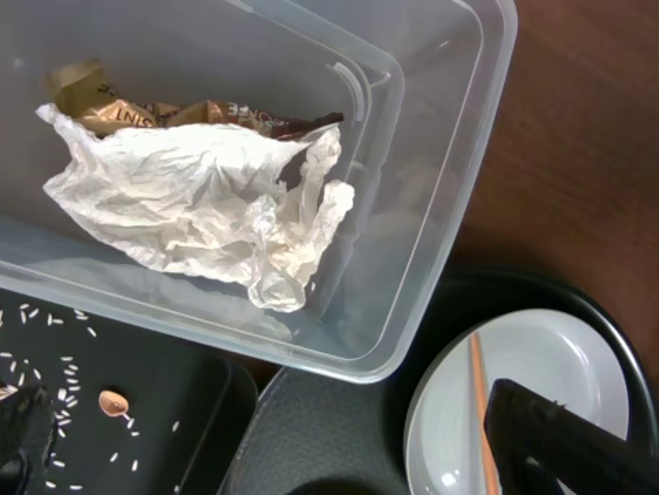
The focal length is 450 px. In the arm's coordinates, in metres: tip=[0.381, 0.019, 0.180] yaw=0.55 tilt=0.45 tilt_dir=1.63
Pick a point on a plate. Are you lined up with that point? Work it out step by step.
Plate: at (545, 351)
Going straight down, the gripper lands at: (208, 287)
Error right in the picture: about 0.255 m
Error up in the picture: about -0.059 m
Picture right, in the arm's axes = (cos(yaw), sin(yaw)) = (cos(0.55), sin(0.55)) = (0.853, 0.523)
Picture up, in the arm's axes = (-sin(yaw), cos(yaw)) = (-0.523, 0.853)
Move = error right * picture right + error up * picture up = 0.255 * (0.853, 0.523) + (-0.059) * (-0.523, 0.853) = (0.248, 0.083) m
New position = tip + move = (0.381, 0.019) + (0.248, 0.083) = (0.629, 0.102) m
Distance to move = sqrt(0.248^2 + 0.083^2) = 0.262 m
Lined up (within 0.02 m)? 0.262 >= 0.02, so no
